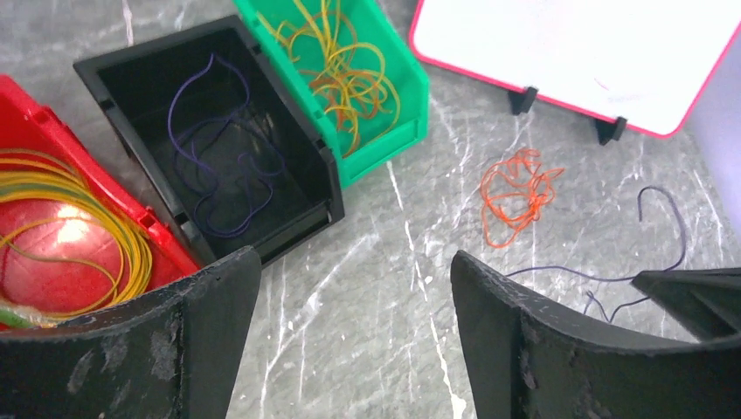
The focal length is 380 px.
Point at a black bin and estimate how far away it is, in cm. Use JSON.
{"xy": [240, 165], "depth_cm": 34.2}
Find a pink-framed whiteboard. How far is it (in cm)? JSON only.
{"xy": [616, 58], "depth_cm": 47.4}
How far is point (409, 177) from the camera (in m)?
0.41
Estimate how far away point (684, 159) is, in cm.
61.6
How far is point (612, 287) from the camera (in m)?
0.48
